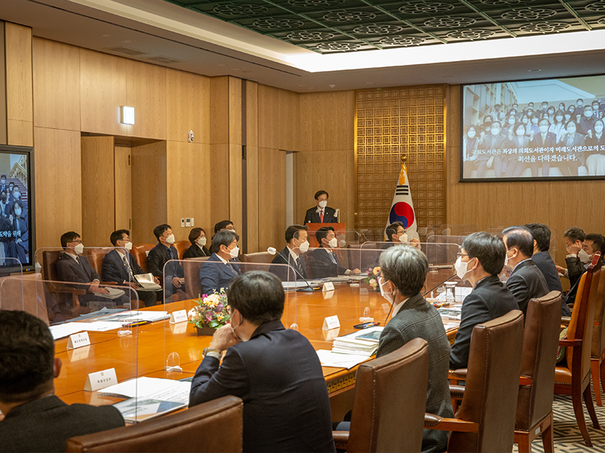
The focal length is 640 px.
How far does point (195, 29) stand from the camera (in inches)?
316

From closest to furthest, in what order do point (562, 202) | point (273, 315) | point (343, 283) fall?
point (273, 315)
point (343, 283)
point (562, 202)

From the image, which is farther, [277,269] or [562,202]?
[562,202]

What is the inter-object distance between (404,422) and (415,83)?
933cm

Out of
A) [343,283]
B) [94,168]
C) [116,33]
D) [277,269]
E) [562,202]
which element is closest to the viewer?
[277,269]

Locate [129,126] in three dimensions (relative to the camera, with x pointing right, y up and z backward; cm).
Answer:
(-234, 135, -866)

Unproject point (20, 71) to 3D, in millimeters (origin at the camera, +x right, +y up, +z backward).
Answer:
(-2940, 1615, -6644)

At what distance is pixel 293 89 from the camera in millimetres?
11335

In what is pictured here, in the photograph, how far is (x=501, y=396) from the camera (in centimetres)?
262

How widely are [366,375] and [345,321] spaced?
223cm

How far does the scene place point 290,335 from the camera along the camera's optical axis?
7.15ft

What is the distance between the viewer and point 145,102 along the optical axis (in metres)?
8.92

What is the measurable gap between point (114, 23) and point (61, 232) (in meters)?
2.45

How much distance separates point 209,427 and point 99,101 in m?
7.46

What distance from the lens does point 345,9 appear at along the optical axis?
726 centimetres

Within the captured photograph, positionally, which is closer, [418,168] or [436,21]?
[436,21]

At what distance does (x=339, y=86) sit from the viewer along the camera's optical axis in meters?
11.0

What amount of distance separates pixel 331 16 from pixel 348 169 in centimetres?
434

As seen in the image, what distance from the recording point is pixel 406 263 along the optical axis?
9.20 feet

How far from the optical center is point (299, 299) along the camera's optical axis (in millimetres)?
4559

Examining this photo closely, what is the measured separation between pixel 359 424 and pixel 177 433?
729 millimetres

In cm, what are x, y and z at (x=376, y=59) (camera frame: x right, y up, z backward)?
(112, 253, -974)

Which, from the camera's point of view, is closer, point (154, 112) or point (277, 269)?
point (277, 269)
